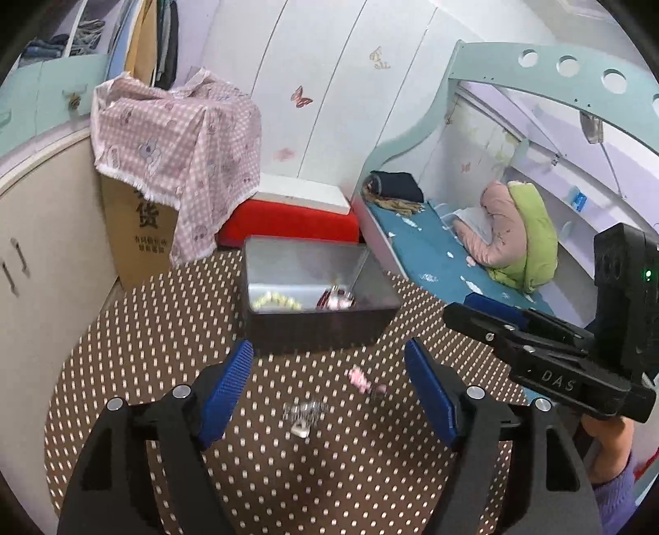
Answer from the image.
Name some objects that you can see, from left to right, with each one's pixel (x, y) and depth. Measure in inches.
cardboard box: [140, 231]; 30.1 in
pink checkered cloth: [193, 148]; 23.7 in
red box: [252, 217]; 48.5 in
yellow beaded bracelet: [269, 298]; 10.8 in
white flat box: [282, 189]; 50.7 in
gray storage box: [301, 270]; 11.4 in
silver hair comb: [303, 415]; 7.5 in
pink hair clip: [357, 377]; 9.1 in
folded dark clothing: [400, 185]; 53.9 in

